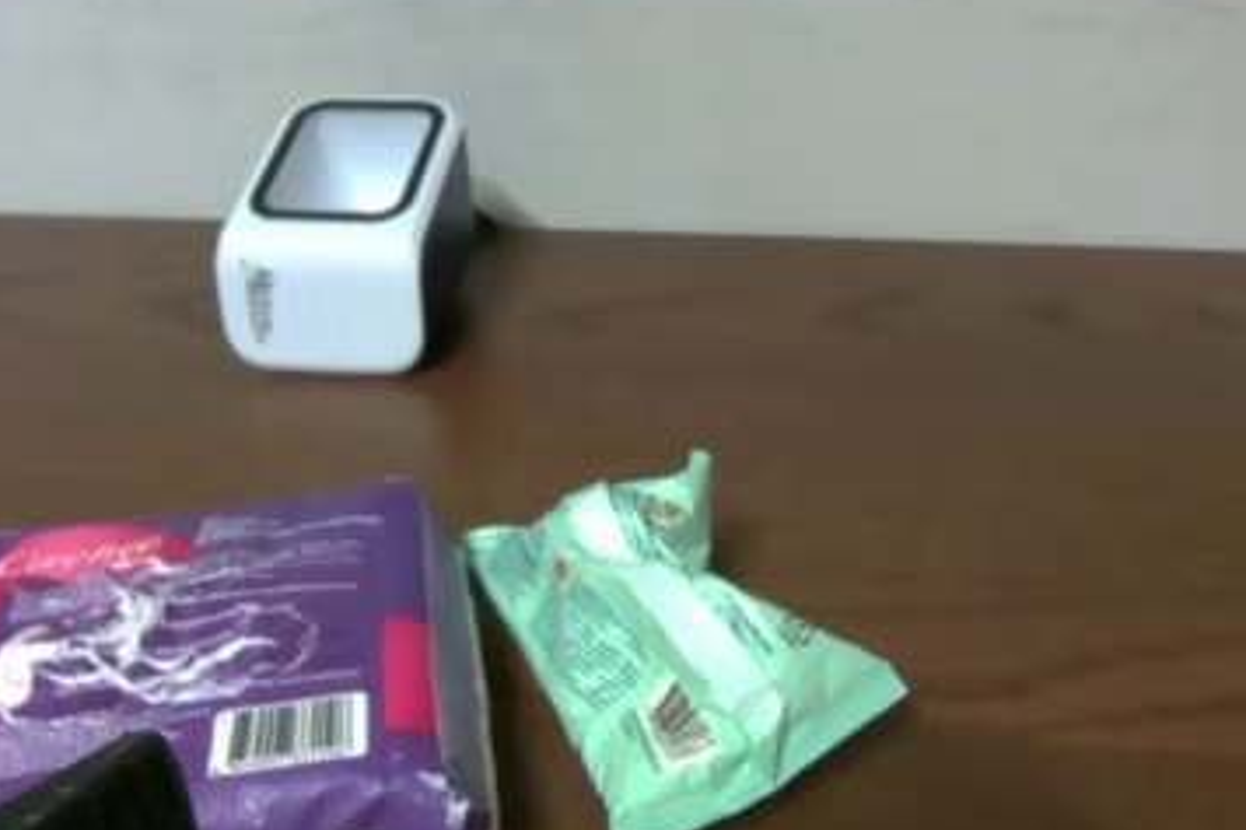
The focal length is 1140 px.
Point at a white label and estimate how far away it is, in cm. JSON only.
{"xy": [285, 733], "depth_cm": 24.2}
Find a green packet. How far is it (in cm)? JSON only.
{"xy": [705, 691], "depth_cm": 28.5}
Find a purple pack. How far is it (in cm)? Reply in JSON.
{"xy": [253, 628], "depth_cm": 26.7}
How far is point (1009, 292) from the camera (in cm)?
55.1
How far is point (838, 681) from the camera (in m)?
0.292
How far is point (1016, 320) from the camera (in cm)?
52.6
